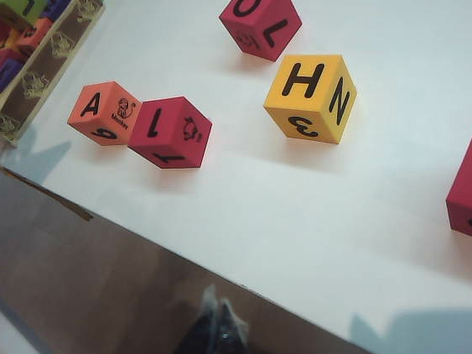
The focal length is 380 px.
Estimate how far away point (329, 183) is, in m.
0.300
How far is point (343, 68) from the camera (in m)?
0.292
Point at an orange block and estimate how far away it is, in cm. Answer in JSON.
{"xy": [104, 113], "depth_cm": 40.2}
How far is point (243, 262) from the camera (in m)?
0.303
